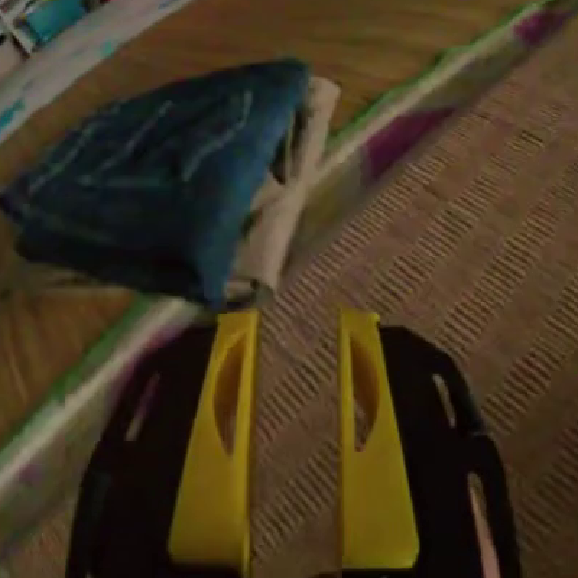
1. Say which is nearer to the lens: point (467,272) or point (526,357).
point (526,357)
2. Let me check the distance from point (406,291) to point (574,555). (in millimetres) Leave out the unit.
173
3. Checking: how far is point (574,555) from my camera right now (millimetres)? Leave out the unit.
138
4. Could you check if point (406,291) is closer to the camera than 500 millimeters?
yes
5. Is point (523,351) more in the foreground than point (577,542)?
no
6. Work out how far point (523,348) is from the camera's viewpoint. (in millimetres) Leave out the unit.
199
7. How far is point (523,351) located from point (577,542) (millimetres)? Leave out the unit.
104
